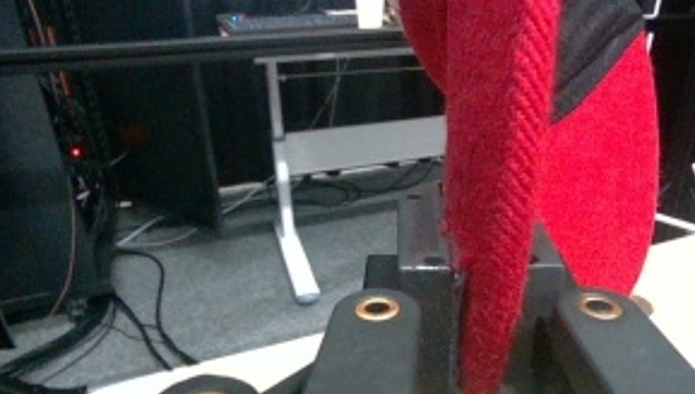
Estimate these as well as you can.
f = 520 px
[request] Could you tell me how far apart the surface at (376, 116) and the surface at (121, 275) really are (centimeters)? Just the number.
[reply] 110
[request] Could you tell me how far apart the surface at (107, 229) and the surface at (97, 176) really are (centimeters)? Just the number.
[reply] 20
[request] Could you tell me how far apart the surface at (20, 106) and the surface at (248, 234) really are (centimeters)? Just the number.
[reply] 83
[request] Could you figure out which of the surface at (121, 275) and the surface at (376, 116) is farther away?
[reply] surface at (376, 116)
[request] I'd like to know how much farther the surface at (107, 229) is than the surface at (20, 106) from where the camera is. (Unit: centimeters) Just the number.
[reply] 54
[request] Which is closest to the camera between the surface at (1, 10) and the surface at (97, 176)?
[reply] surface at (1, 10)
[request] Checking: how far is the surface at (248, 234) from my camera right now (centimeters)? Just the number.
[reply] 192
